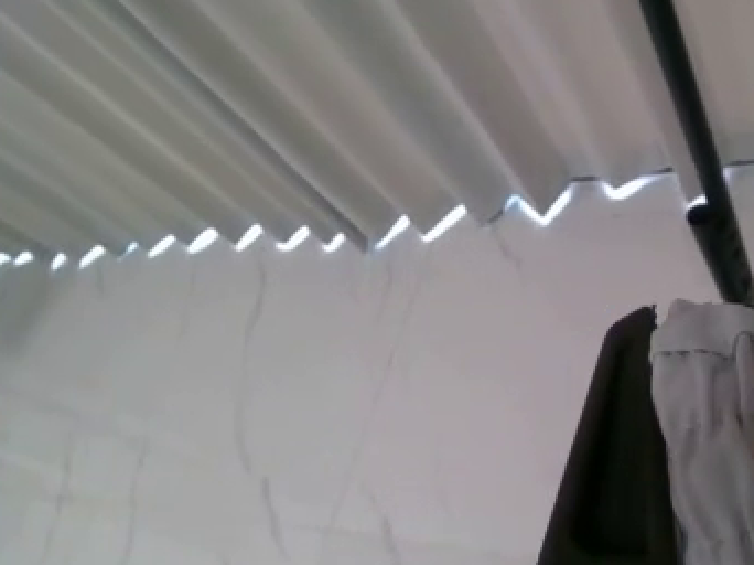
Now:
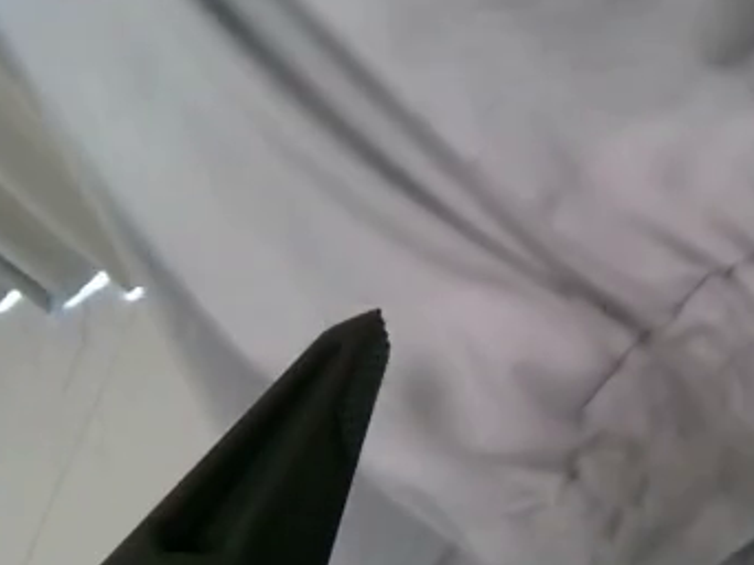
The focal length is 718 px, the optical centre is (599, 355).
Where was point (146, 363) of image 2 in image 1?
[440, 300]
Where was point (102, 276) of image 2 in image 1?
[404, 221]
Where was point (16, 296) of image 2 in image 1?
[341, 238]
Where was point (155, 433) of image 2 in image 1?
[447, 365]
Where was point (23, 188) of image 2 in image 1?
[346, 144]
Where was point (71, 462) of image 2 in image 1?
[383, 385]
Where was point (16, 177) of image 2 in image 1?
[341, 135]
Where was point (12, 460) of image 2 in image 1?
[340, 379]
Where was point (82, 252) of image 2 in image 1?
[389, 199]
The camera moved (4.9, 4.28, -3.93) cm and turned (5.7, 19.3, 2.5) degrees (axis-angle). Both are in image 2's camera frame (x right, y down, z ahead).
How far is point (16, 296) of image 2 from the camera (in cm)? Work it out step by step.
Match in image 1: (341, 238)
Lens distortion: too large to triangulate
Estimated depth ≈ 165.0 cm
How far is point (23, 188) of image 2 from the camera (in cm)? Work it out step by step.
Match in image 1: (346, 144)
Lens distortion: too large to triangulate
Estimated depth ≈ 139.4 cm
